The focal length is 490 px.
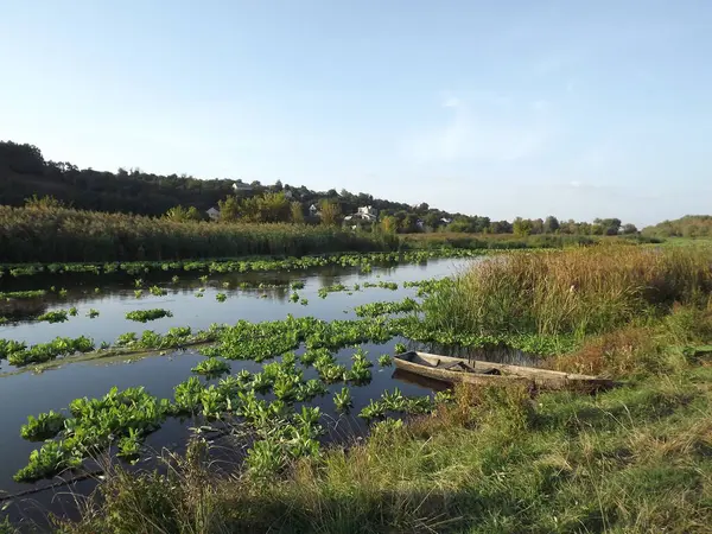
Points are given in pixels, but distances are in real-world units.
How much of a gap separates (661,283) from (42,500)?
14.6m

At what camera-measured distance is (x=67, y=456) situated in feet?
20.1

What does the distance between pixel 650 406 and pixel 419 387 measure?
402 centimetres

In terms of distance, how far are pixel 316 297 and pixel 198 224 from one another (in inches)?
793

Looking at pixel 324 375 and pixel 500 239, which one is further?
pixel 500 239

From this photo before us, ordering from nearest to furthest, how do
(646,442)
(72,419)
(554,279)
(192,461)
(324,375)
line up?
1. (192,461)
2. (646,442)
3. (72,419)
4. (324,375)
5. (554,279)

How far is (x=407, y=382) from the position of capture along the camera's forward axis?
373 inches

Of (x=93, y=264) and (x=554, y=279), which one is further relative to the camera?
(x=93, y=264)

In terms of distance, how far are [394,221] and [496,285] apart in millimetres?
50721

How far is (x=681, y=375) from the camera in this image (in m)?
7.41

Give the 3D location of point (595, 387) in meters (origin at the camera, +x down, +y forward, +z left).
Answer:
(1.82, 7.46, -3.62)

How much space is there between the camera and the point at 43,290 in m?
18.8

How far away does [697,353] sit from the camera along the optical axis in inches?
347

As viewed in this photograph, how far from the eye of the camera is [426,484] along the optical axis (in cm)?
427

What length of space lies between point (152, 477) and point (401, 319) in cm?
1075

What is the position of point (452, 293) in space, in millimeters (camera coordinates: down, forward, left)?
(744, 13719, -2696)

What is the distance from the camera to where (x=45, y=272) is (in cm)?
2386

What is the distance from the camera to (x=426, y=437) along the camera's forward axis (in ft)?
20.3

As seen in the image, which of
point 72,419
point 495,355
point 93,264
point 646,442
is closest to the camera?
point 646,442

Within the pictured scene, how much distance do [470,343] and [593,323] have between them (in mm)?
3181

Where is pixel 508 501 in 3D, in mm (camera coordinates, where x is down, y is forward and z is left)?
(1878, 3943, -1222)

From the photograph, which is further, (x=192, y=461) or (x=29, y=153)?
(x=29, y=153)

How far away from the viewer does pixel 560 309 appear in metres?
12.5
